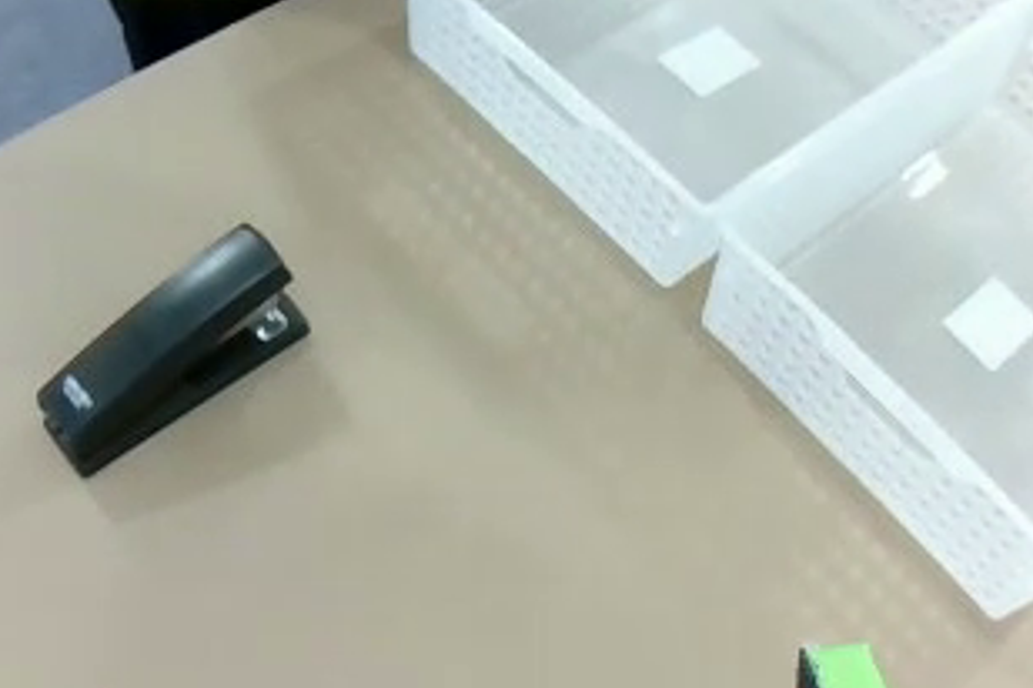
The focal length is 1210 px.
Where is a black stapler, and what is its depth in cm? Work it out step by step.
Location: (218, 318)
Opposite edges: (49, 425), (288, 271)
Apparent size = √((288 − 49)² + (425 − 271)²) = 284 px
Real size ≈ 11.4 cm
Distance = focal length × real size ÷ apparent size = 1210 × 11.4 ÷ 284 = 48.6 cm
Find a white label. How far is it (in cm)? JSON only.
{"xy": [991, 325], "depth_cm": 55.3}
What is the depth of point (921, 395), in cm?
53.1
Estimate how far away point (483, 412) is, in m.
0.519
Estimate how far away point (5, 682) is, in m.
0.447
